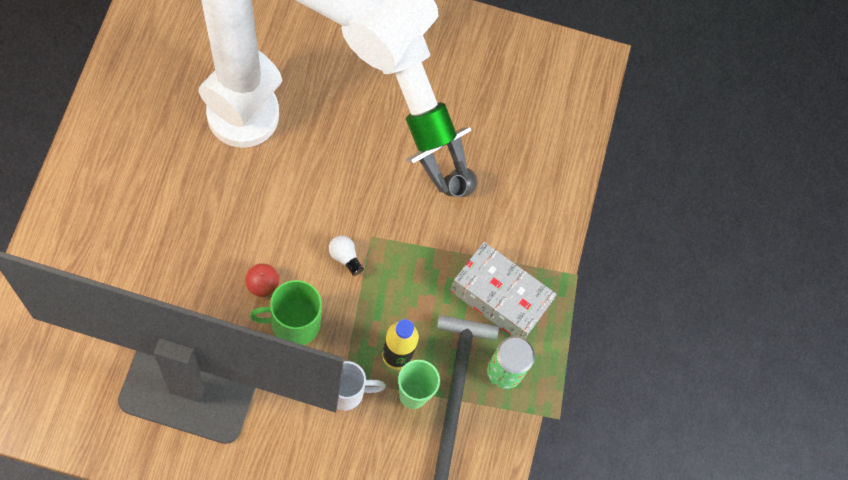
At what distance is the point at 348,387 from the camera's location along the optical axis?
2202 mm

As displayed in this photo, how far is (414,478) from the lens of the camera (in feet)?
7.093

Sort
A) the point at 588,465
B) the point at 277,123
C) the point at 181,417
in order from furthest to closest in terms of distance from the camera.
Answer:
the point at 588,465 → the point at 277,123 → the point at 181,417

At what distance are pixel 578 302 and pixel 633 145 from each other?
1.599 feet

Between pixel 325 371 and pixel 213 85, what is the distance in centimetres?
64.1

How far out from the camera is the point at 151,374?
2.170 m

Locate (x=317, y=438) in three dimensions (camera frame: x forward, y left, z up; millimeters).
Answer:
(2170, 186, -347)

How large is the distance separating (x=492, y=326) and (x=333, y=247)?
32.2 cm

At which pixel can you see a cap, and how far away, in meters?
[455, 185], 2.012 meters

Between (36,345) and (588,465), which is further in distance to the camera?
(588,465)

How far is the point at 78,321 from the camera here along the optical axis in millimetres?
1979

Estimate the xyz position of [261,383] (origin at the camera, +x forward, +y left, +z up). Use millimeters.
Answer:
(2009, 263, -232)

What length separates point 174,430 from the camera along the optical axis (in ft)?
7.055

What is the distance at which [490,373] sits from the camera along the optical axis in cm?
221.0

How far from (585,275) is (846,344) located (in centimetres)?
70.9

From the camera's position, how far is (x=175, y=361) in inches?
75.56

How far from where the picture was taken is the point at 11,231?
3.144m

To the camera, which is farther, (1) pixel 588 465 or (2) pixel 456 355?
(1) pixel 588 465

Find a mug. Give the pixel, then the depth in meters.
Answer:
(355, 386), 2.204 meters
